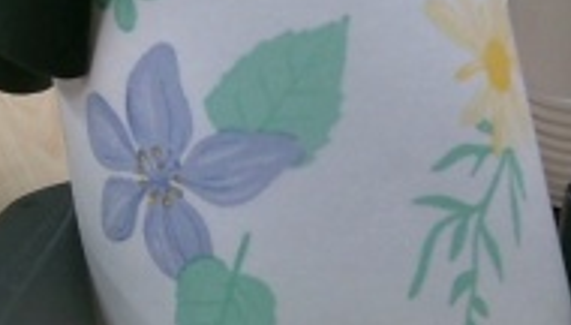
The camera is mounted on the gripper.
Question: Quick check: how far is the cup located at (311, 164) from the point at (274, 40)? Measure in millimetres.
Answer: Just about 13mm.

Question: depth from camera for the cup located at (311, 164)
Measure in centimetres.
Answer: 6.6cm from the camera.

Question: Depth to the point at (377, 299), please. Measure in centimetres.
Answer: The depth is 6.7cm.

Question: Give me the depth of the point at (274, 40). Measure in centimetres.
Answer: The point at (274, 40) sits about 6.4cm away.

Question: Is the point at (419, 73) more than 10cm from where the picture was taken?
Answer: nope

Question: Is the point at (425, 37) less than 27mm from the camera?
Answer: nope

